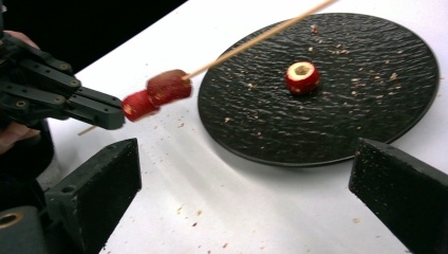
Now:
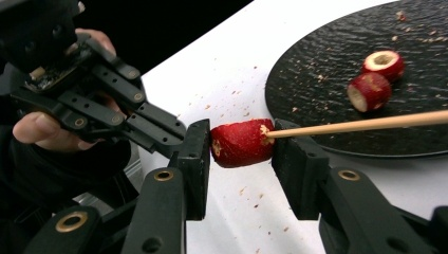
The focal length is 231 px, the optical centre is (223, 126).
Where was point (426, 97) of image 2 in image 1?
[337, 105]
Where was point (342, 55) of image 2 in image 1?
[269, 63]
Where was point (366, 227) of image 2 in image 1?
on the gripper
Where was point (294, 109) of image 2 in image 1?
[226, 119]
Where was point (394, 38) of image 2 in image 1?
[310, 49]
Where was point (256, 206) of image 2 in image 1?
[194, 225]
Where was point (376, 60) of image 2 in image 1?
[297, 71]
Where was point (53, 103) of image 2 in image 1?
out of view
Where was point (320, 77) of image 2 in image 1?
[250, 86]
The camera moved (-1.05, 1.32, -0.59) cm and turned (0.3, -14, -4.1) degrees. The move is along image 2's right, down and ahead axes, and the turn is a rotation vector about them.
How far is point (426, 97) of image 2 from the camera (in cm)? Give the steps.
Match in image 1: (337, 105)
Lens distortion: small
Corrected for the turn = (337, 105) rotated by (-0.3, 14, 4.1) degrees = (420, 115)
Shift in y = 115 - 97 = 18 px
Pixels from centre = 115 - 126 = -11 px
Depth = (focal length * move down - pixels from centre * move ahead) / shift = (231 * 1.32 - (-11) * (-0.59)) / 18 = (304.92 - 6.49) / 18 = 298.43 / 18 = 16.6 cm
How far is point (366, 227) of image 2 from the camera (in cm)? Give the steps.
Match in image 1: it moves with the camera, so can't triangulate
Estimated depth ~ 5.1 cm
